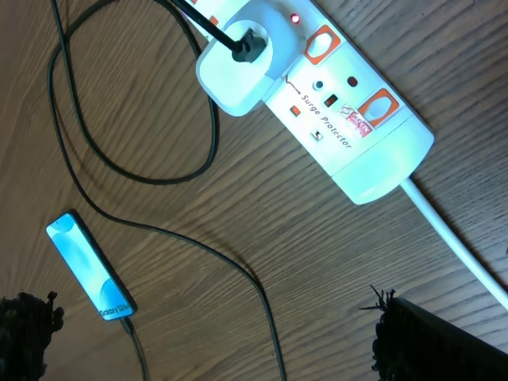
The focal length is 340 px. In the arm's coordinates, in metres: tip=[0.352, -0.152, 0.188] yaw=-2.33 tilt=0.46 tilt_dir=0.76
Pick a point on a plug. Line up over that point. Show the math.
Plug: at (247, 44)
Spot straight below the gripper: (330, 151)
Gap right in the picture ≈ -0.049 m
Gap up in the picture ≈ 0.068 m
Picture right, in the arm's axes = (cos(yaw), sin(yaw)) = (cos(-2.33), sin(-2.33)) = (-0.688, -0.725)
Picture up, in the arm's axes = (-sin(yaw), cos(yaw)) = (0.725, -0.688)
Move = gap right * picture right + gap up * picture up = -0.049 * (-0.688, -0.725) + 0.068 * (0.725, -0.688) = (0.083, -0.011) m
New position = tip + move = (0.352, -0.152) + (0.083, -0.011) = (0.435, -0.163) m
Distance to move = sqrt(0.083^2 + (-0.011)^2) = 0.084 m
Lined up already (within 0.02 m)? 0.084 >= 0.02, so no
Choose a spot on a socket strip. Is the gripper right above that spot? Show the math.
Socket strip: at (347, 116)
Spot straight below the gripper: (330, 151)
Gap right in the picture ≈ 0.008 m
Gap up in the picture ≈ 0.025 m
Picture right, in the arm's axes = (cos(yaw), sin(yaw)) = (cos(-2.33), sin(-2.33)) = (-0.688, -0.725)
Picture up, in the arm's axes = (-sin(yaw), cos(yaw)) = (0.725, -0.688)
Move = gap right * picture right + gap up * picture up = 0.008 * (-0.688, -0.725) + 0.025 * (0.725, -0.688) = (0.013, -0.023) m
New position = tip + move = (0.352, -0.152) + (0.013, -0.023) = (0.365, -0.175) m
Distance to move = sqrt(0.013^2 + (-0.023)^2) = 0.026 m
Lined up (within 0.02 m)? 0.026 >= 0.02, so no
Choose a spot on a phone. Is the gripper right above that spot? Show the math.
Phone: at (89, 266)
Spot straight below the gripper: (330, 151)
Gap right in the picture ≈ -0.285 m
Gap up in the picture ≈ -0.202 m
Picture right, in the arm's axes = (cos(yaw), sin(yaw)) = (cos(-2.33), sin(-2.33)) = (-0.688, -0.725)
Picture up, in the arm's axes = (-sin(yaw), cos(yaw)) = (0.725, -0.688)
Move = gap right * picture right + gap up * picture up = -0.285 * (-0.688, -0.725) + (-0.202) * (0.725, -0.688) = (0.050, 0.346) m
New position = tip + move = (0.352, -0.152) + (0.050, 0.346) = (0.402, 0.194) m
Distance to move = sqrt(0.050^2 + 0.346^2) = 0.350 m
Lined up (within 0.02 m)? 0.350 >= 0.02, so no
